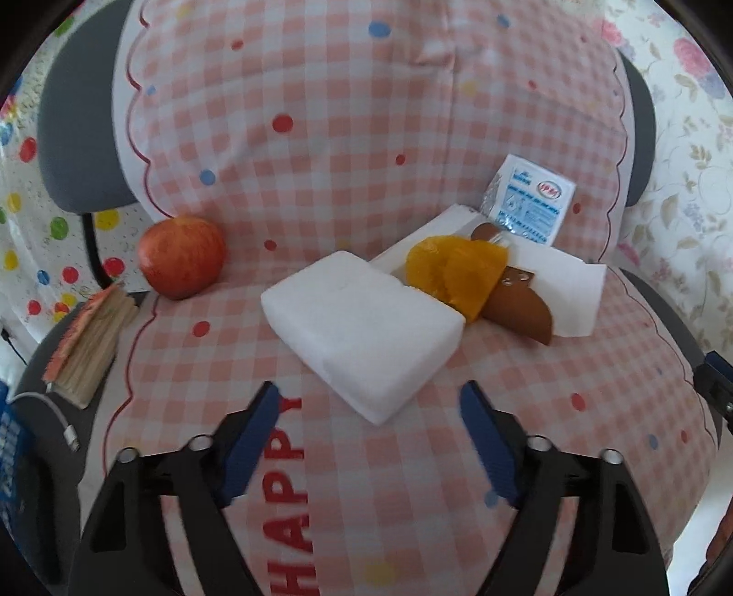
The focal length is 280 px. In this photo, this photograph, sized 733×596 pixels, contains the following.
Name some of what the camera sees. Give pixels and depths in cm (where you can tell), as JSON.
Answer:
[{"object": "folded white paper", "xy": [572, 293], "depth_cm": 17.7}, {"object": "red apple", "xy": [181, 256], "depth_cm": 18.1}, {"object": "white foam block", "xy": [361, 321], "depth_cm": 14.2}, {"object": "small milk carton", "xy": [531, 206], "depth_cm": 20.5}, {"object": "worn booklet", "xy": [87, 348]}, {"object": "white cable", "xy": [71, 436]}]

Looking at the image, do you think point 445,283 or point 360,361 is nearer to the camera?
point 360,361

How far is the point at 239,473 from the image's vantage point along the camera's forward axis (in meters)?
0.07

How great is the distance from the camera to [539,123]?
0.19m

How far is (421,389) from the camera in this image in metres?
0.15

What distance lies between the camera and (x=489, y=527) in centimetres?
9.5

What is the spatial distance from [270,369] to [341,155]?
15.8 centimetres

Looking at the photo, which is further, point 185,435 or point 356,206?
point 356,206

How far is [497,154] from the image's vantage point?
21.0 cm

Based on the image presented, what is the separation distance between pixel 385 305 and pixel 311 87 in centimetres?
15.8

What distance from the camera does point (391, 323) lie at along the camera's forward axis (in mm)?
141

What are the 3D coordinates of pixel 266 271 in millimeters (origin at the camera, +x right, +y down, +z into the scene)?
(-94, -38, 244)

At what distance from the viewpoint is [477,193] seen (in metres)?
0.24

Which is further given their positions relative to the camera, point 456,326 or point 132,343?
point 132,343

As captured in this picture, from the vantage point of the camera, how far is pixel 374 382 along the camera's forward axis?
0.392ft

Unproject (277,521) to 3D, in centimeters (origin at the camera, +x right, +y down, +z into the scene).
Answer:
(-4.2, 9.6, 9.8)

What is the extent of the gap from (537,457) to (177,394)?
186 millimetres
